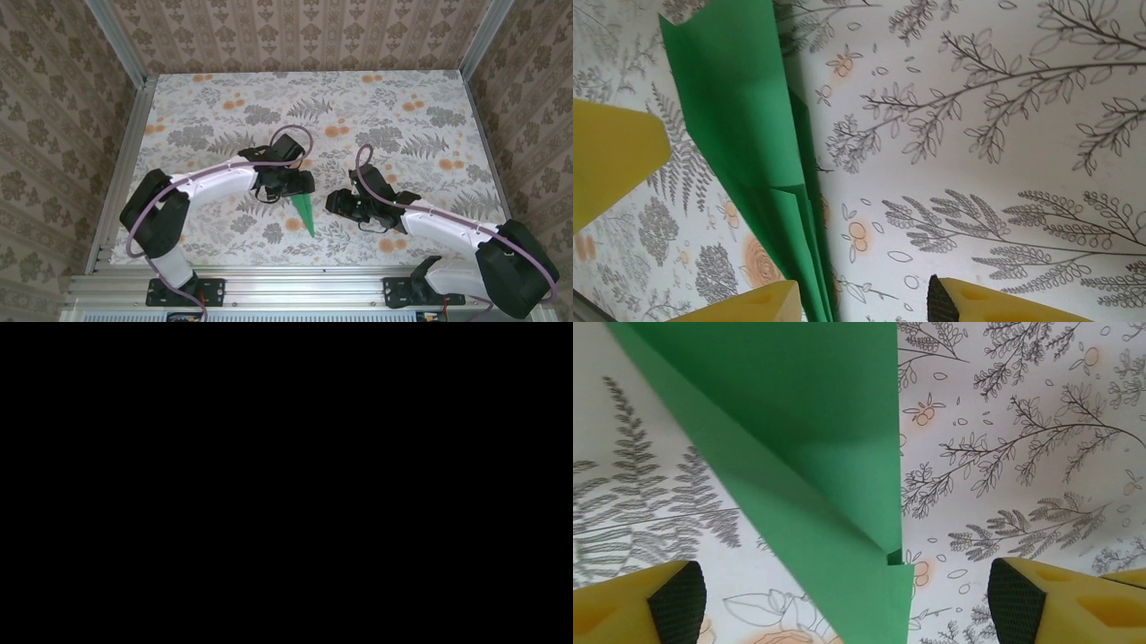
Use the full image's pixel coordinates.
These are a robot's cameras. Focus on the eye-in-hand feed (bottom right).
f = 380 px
- How far does the plane seen at (807, 446) sit to either side of the jaws?
- 0.013 m to the left
- How far up or down in the gripper frame must the TCP shift to be aligned with the plane seen at (807, 446)?
- 0.013 m up
- The plane seen at (807, 446): still ahead of the fingertips after they advance 0.03 m in the direction they face?
- yes
